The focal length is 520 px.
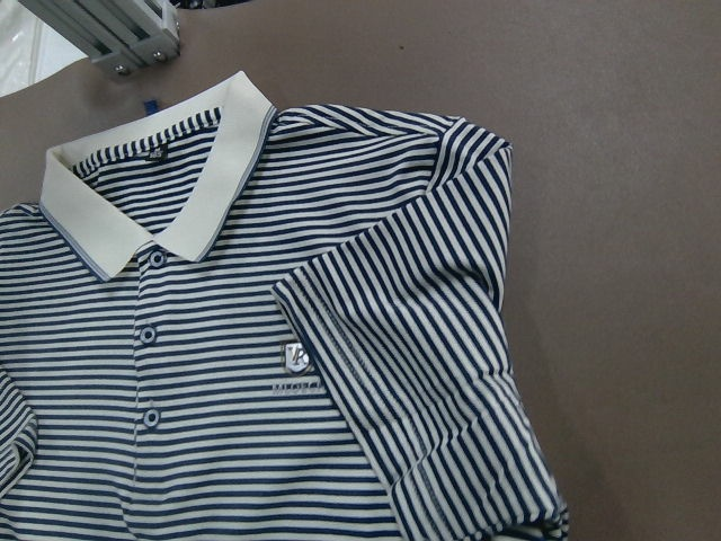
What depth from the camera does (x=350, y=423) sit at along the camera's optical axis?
271 millimetres

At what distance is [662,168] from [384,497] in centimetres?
21.6

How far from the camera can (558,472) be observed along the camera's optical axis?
24.2 cm

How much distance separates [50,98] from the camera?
41.9cm

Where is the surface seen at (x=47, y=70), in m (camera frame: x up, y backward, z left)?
(0.226, -0.591, 0.358)

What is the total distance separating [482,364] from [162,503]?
196 millimetres

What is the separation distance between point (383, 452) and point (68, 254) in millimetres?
265

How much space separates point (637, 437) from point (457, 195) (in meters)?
0.143

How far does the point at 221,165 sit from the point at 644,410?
27.5 cm

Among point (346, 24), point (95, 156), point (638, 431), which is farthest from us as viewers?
point (95, 156)

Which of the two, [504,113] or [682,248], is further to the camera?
[504,113]

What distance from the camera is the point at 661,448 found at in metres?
0.231

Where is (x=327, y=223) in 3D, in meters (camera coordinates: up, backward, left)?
(0.027, -0.311, 0.021)

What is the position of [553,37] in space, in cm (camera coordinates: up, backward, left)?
(13.1, -29.6, -10.9)

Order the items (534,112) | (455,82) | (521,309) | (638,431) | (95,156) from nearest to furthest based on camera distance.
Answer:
(638,431), (521,309), (534,112), (455,82), (95,156)

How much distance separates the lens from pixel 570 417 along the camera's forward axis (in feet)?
0.807

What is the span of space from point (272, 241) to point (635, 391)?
0.211 meters

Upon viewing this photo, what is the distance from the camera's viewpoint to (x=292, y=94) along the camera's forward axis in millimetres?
346

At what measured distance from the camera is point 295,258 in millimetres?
311

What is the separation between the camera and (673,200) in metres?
0.255

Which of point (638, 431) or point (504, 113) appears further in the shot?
point (504, 113)

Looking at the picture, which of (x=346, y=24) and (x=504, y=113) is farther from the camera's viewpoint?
(x=346, y=24)

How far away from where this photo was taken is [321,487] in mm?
271
